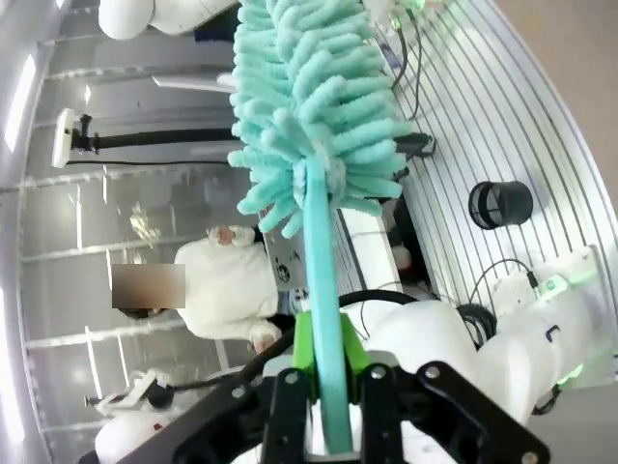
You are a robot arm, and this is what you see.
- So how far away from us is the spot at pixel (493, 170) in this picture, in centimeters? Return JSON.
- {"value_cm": 59.3}
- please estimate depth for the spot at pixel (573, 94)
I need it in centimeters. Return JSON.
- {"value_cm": 31.2}
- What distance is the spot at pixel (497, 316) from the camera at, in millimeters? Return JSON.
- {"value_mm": 597}
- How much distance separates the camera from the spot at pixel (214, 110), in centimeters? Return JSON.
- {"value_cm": 295.5}
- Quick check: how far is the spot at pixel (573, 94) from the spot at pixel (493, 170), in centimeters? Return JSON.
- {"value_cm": 28.6}
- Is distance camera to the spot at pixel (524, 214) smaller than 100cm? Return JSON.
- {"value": true}
